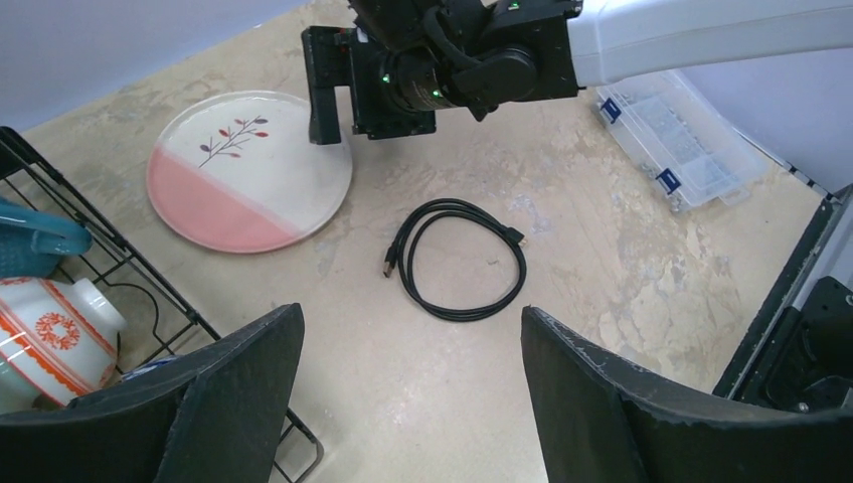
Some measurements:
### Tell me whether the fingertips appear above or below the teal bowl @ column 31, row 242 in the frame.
Below

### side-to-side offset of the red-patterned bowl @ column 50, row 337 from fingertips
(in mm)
Left by 242 millimetres

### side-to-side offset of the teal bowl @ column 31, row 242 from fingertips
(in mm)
Left by 313 millimetres

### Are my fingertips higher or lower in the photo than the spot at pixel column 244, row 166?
Lower

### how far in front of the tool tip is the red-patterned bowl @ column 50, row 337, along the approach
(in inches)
Approx. 2.4 inches

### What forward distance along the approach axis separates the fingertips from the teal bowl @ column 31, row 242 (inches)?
Approx. 5.9 inches

